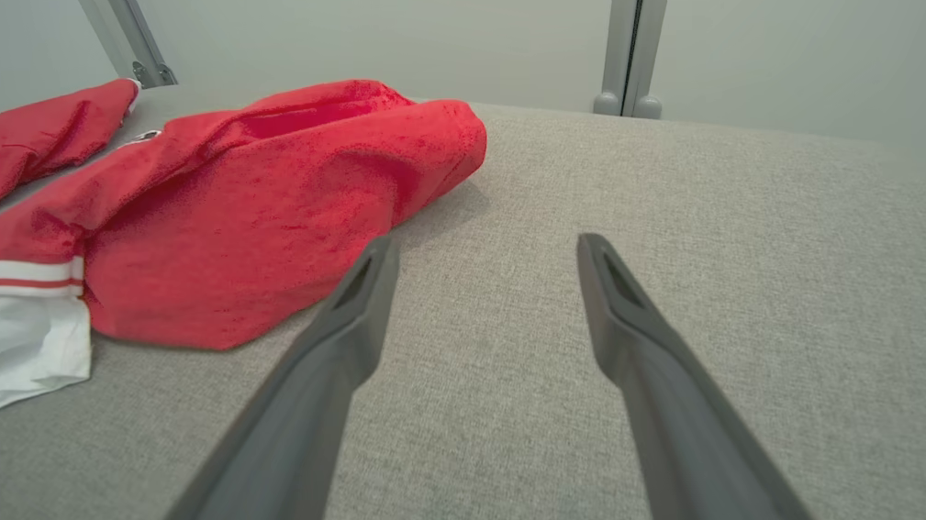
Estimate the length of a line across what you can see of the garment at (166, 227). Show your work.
True span ≈ 10.2 cm
Endpoints: (141, 140), (201, 346)
Apparent span = √((201 - 141)² + (346 - 140)²) = 215 px
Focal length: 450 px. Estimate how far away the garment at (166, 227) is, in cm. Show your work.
Depth = focal length × true span / apparent span = 450 × 10.2 / 215 = 21.3 cm
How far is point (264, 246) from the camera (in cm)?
21.4
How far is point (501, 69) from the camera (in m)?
0.774
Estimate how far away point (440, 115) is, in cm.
25.6
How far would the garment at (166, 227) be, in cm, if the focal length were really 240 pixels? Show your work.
Depth = focal length × true span / apparent span = 240 × 10.2 / 215 = 11.4 cm
